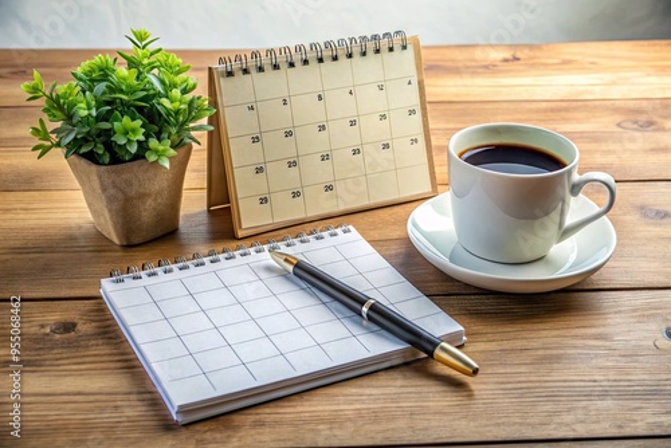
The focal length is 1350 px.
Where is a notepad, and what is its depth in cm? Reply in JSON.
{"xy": [262, 321], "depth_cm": 86.3}
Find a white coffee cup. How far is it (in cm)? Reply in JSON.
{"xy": [517, 196], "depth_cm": 89.0}
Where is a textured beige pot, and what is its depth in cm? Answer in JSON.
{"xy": [133, 196], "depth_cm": 93.8}
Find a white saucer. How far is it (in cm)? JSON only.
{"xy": [513, 275], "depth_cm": 91.4}
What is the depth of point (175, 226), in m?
0.980
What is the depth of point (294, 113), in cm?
98.6
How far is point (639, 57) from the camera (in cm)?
129.9
